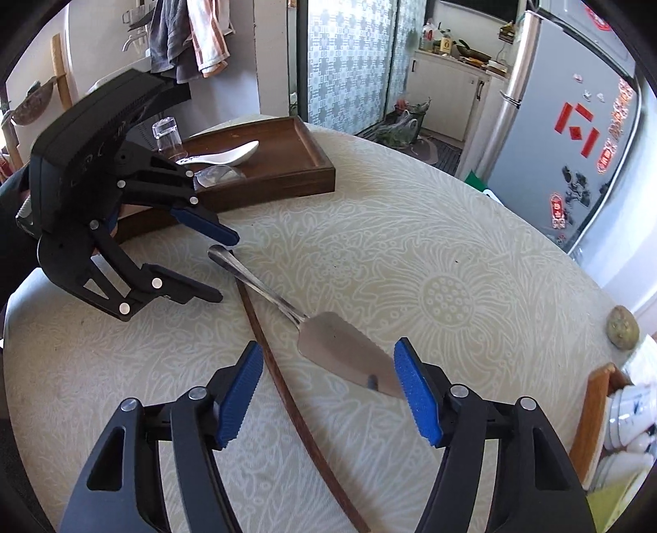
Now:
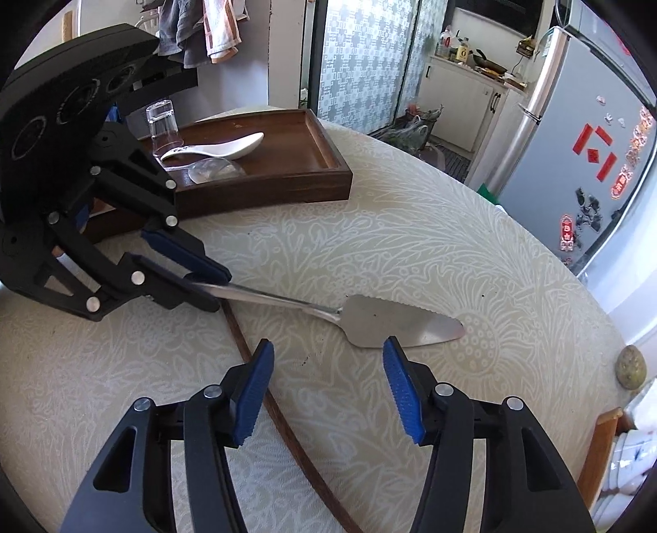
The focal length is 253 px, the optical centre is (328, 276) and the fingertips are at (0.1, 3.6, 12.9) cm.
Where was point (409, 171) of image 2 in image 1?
[389, 163]
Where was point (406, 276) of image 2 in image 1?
[385, 248]
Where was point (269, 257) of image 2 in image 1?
[270, 241]
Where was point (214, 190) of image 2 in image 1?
[220, 191]
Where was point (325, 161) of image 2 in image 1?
[312, 161]
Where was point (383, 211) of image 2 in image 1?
[365, 198]
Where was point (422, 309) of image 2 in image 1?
[399, 273]
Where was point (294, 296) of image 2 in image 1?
[291, 271]
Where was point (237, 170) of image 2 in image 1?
[238, 175]
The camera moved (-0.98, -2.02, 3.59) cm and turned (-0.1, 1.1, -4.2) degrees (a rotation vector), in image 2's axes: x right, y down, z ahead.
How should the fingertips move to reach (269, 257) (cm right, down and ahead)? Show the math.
Same point in image 1: (270, 241)
Lens distortion: small
With the camera's turn undone = (270, 241) rotated by (0.1, -1.1, 4.2) degrees = (268, 236)
Parallax in y = 236 - 257 = -21 px
Pixels from centre = 236 - 276 = -40 px
Depth = (focal length * move down - pixels from centre * move ahead) / parallax = (253 * (-2.02) - (-40) * 3.59) / (-21) = (-511.06 - (-143.6)) / (-21) = -367.46 / (-21) = 17.5 cm
Right of the camera = (x - centre x) * depth / focal length = (269 - 328) * 17.5 / 253 = -4.1 cm
Down from the camera = (y - centre y) * depth / focal length = (257 - 276) * 17.5 / 253 = -1.3 cm
Offset = (right, down, depth) - fingertips = (-4.1, -1.3, 17.5) - (0.1, 3.6, 12.9) = (-4.2, -4.9, 4.6) cm
Would closing now pinch that exact spot? no
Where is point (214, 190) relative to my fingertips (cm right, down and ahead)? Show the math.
Same point in image 1: (220, 191)
Lens distortion: too large to triangulate
Depth by eye ~ 17.4 cm
Right of the camera ~ -8.8 cm
Down from the camera ~ -6.7 cm
Offset = (right, down, depth) - fingertips = (-8.8, -6.7, 17.4) - (0.1, 3.6, 12.9) = (-8.9, -10.3, 4.5) cm
Would closing now pinch that exact spot? no
